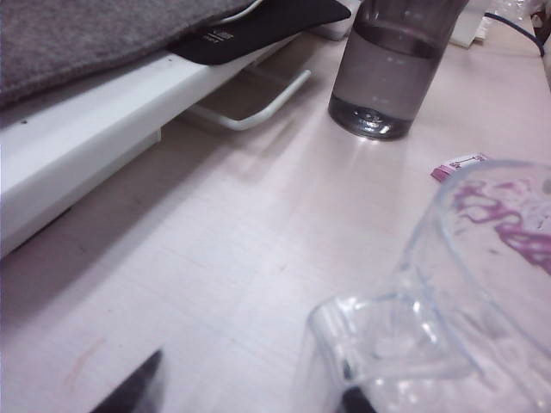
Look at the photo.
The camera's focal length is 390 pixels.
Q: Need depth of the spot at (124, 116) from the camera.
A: approx. 0.17m
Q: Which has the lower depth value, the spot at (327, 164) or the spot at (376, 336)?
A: the spot at (376, 336)
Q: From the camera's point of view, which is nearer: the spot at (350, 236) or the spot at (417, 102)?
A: the spot at (350, 236)
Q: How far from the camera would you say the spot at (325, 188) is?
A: approx. 0.25m
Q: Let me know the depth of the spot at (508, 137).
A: approx. 0.35m
